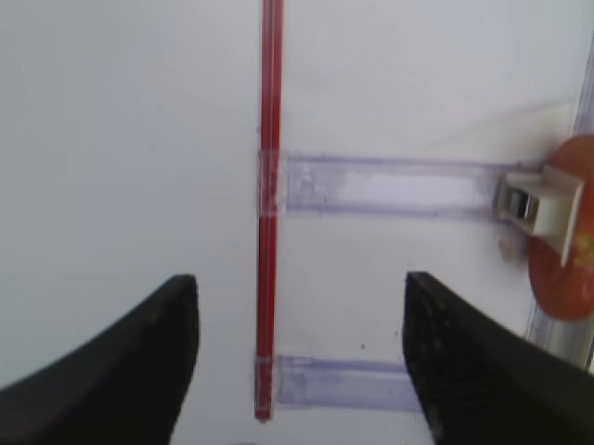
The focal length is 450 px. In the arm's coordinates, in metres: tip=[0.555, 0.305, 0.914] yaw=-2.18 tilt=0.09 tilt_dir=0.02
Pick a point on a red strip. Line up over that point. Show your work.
Red strip: at (273, 44)
Where the gripper would land: (310, 176)
Gap right in the picture: about -0.019 m
Gap up in the picture: about 0.071 m
Picture right, in the arm's axes = (cos(yaw), sin(yaw)) = (cos(-2.18), sin(-2.18)) = (-0.572, -0.820)
Picture up, in the arm's axes = (-sin(yaw), cos(yaw)) = (0.820, -0.572)
Move = gap right * picture right + gap up * picture up = -0.019 * (-0.572, -0.820) + 0.071 * (0.820, -0.572) = (0.069, -0.025) m
Goal = tip + move = (0.555, 0.305) + (0.069, -0.025) = (0.624, 0.280) m
Distance to move = sqrt(0.069^2 + (-0.025)^2) = 0.073 m
Lined up to begin with (within 0.02 m)? 0.073 >= 0.02, so no
